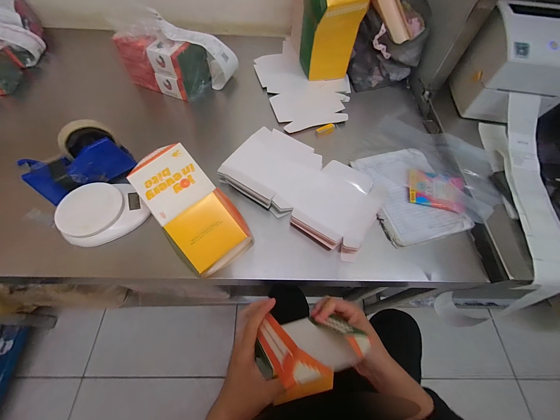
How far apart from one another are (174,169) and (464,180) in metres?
0.57

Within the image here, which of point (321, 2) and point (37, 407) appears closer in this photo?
point (321, 2)

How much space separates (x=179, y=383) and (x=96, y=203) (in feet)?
3.26

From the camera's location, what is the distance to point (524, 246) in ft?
1.36

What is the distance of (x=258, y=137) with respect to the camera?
535 mm

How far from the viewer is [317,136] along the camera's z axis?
56.3 centimetres

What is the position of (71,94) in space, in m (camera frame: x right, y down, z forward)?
(-0.664, -0.367, 0.755)

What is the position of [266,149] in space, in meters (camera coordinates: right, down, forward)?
(-0.029, -0.133, 0.522)

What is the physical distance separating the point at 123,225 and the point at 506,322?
4.849 feet

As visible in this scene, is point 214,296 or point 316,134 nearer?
point 316,134

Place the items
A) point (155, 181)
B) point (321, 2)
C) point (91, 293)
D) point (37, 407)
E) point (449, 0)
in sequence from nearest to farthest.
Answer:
point (155, 181) → point (321, 2) → point (449, 0) → point (91, 293) → point (37, 407)

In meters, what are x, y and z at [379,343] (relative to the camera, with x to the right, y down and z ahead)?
(0.134, 0.180, 0.319)

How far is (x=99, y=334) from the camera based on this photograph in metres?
1.05

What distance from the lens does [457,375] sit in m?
1.01

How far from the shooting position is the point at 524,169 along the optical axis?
1.569 ft

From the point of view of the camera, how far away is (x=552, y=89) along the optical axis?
506 mm

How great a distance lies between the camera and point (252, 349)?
29.3cm

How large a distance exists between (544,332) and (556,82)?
1.13 metres

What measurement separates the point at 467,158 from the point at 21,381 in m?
1.68

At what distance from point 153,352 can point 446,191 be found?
128.0 centimetres

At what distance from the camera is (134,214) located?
44.0cm

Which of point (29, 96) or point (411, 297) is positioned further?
point (411, 297)

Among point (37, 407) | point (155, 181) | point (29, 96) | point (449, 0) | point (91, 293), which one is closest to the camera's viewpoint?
point (155, 181)
